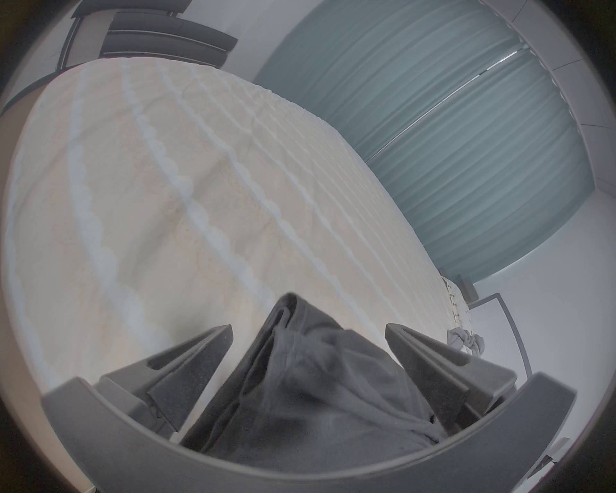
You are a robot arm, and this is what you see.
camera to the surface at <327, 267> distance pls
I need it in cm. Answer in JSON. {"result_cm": 19.6}
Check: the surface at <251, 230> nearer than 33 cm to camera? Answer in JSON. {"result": true}
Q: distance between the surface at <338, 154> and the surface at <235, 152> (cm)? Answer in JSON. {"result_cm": 51.6}
